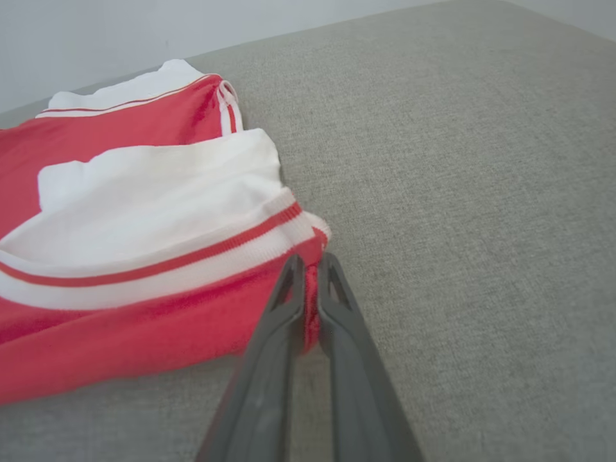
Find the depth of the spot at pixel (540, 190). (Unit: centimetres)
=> around 14.3 centimetres
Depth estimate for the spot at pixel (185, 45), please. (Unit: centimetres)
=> around 56.1 centimetres
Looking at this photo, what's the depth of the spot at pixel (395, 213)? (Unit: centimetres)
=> around 14.9 centimetres
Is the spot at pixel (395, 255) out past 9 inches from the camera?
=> no
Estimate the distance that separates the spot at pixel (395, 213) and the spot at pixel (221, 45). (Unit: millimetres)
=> around 553 millimetres
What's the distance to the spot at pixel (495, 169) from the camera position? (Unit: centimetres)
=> around 15.6 centimetres
